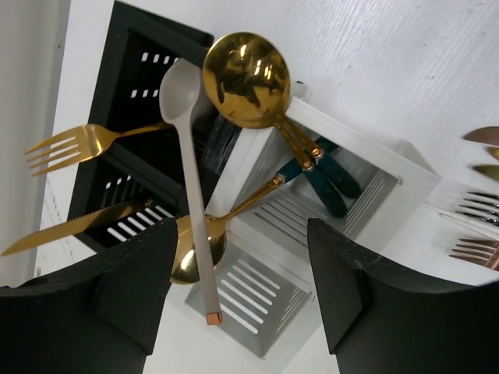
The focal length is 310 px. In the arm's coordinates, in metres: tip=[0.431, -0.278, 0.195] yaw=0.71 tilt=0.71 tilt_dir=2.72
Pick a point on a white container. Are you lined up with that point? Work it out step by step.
White container: at (274, 329)
Where the gripper would land, going straight down: (279, 189)
Error right in the picture ≈ 0.000 m
Error up in the picture ≈ -0.107 m
Picture right, in the arm's axes = (cos(yaw), sin(yaw)) = (cos(0.71), sin(0.71)) = (0.758, 0.652)
Picture up, in the arm's axes = (-sin(yaw), cos(yaw)) = (-0.652, 0.758)
Move = error right * picture right + error up * picture up = 0.000 * (0.758, 0.652) + (-0.107) * (-0.652, 0.758) = (0.070, -0.081) m
Target = tip + move = (0.431, -0.278) + (0.070, -0.081) = (0.501, -0.359) m
Length of the move = sqrt(0.070^2 + (-0.081)^2) = 0.107 m
Lined up (within 0.02 m)? 0.107 >= 0.02, so no
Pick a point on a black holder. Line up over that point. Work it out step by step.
Black holder: at (141, 167)
Where the gripper would land, going straight down: (279, 189)
Error right in the picture ≈ -0.090 m
Error up in the picture ≈ 0.017 m
Picture right, in the arm's axes = (cos(yaw), sin(yaw)) = (cos(0.71), sin(0.71)) = (0.758, 0.652)
Picture up, in the arm's axes = (-sin(yaw), cos(yaw)) = (-0.652, 0.758)
Move = error right * picture right + error up * picture up = -0.090 * (0.758, 0.652) + 0.017 * (-0.652, 0.758) = (-0.079, -0.046) m
Target = tip + move = (0.431, -0.278) + (-0.079, -0.046) = (0.352, -0.324) m
Length of the move = sqrt((-0.079)^2 + (-0.046)^2) = 0.091 m
Lined up already (within 0.02 m)? 0.091 >= 0.02, so no
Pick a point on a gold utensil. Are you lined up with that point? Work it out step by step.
Gold utensil: at (86, 140)
Where the gripper would land, going straight down: (279, 189)
Error right in the picture ≈ -0.122 m
Error up in the picture ≈ 0.036 m
Picture right, in the arm's axes = (cos(yaw), sin(yaw)) = (cos(0.71), sin(0.71)) = (0.758, 0.652)
Picture up, in the arm's axes = (-sin(yaw), cos(yaw)) = (-0.652, 0.758)
Move = error right * picture right + error up * picture up = -0.122 * (0.758, 0.652) + 0.036 * (-0.652, 0.758) = (-0.116, -0.052) m
Target = tip + move = (0.431, -0.278) + (-0.116, -0.052) = (0.315, -0.330) m
Length of the move = sqrt((-0.116)^2 + (-0.052)^2) = 0.127 m
Lined up (within 0.02 m)? 0.127 >= 0.02, so no
